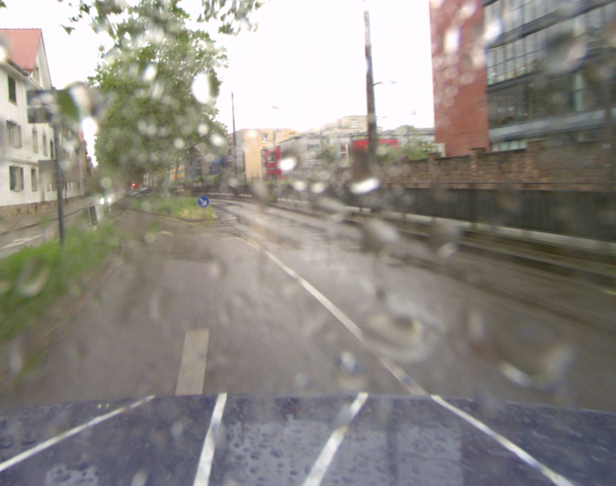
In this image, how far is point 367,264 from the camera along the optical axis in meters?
8.79

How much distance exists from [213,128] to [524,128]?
149ft

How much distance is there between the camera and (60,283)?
5.12 meters

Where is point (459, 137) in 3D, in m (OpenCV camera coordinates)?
(11.41, -8.51, 35.06)

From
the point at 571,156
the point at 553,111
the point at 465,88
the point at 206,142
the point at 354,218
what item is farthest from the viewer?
the point at 206,142

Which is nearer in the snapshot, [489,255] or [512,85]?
[489,255]

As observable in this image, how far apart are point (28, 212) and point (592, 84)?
35.7 metres

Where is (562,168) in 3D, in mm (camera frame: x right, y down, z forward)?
(9979, -3210, 19133)

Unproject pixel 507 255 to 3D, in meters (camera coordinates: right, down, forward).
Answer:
(3.49, 0.14, 8.62)

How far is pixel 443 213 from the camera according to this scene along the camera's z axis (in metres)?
10.7

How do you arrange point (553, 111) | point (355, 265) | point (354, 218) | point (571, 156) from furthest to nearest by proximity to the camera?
point (553, 111) → point (571, 156) → point (354, 218) → point (355, 265)

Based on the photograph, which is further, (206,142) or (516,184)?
(206,142)

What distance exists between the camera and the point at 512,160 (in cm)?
2160

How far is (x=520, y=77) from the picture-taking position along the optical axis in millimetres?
29598

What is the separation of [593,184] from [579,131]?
1077 centimetres

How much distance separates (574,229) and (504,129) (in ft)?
87.3

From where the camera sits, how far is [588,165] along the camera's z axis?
59.1 ft

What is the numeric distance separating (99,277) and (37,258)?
234cm

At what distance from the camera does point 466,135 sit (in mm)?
34473

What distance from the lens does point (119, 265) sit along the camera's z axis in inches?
368

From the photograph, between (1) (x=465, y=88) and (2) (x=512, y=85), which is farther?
(1) (x=465, y=88)

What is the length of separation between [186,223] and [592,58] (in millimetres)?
24009

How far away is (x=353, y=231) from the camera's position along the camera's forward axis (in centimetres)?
1381
